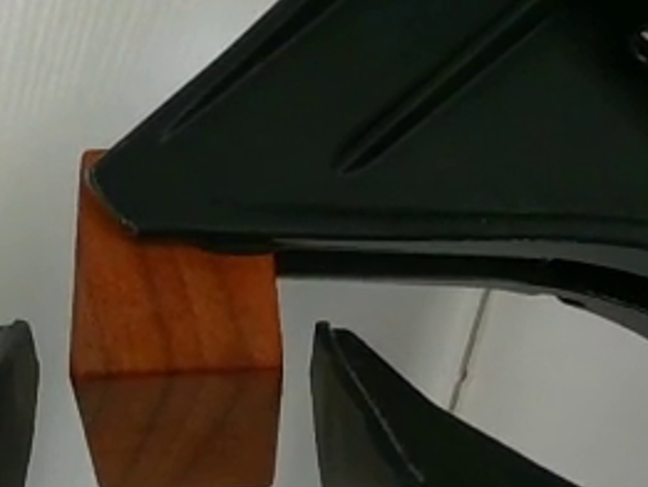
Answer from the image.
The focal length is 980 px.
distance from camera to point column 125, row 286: 140 mm
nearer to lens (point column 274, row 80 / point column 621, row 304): point column 274, row 80
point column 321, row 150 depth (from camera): 142 mm
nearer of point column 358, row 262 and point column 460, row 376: point column 358, row 262
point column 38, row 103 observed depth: 327 mm
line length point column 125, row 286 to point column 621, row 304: 85 mm
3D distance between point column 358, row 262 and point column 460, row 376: 276 mm
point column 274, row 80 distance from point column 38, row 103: 207 mm
